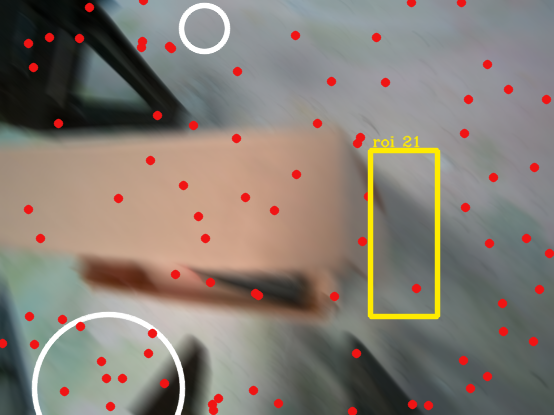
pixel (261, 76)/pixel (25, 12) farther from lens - pixel (261, 76)
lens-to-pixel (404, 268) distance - 15.2 centimetres
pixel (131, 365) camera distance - 14.9 centimetres
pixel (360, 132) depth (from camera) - 20.7 centimetres
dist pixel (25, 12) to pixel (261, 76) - 19.7 centimetres
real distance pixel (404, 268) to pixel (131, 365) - 18.9 centimetres
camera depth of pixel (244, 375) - 13.7 centimetres
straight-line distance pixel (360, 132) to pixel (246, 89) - 13.1 centimetres
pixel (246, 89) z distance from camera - 25.8 centimetres
